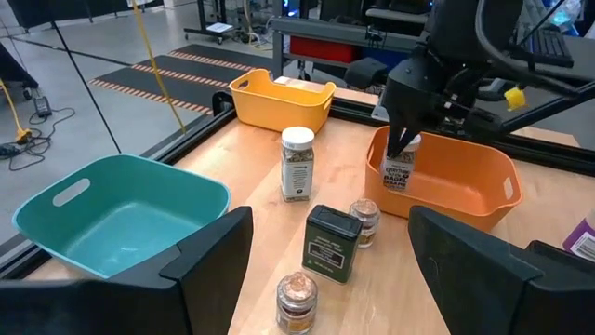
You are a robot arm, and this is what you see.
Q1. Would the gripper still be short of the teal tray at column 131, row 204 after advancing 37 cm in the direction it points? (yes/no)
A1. no

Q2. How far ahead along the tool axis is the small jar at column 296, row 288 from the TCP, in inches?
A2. 5.2 in

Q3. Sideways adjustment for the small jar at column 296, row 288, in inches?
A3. left: 0.6 in

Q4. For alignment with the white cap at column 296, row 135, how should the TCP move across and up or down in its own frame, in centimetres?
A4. left: 1.6 cm and down: 4.0 cm

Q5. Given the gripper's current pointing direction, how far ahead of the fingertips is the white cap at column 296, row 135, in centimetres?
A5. 30.8 cm

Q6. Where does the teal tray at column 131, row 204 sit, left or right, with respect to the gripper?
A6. left

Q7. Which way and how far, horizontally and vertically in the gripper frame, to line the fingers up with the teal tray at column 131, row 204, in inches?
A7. left: 9.9 in and down: 5.4 in

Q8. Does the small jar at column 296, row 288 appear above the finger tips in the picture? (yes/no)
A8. no

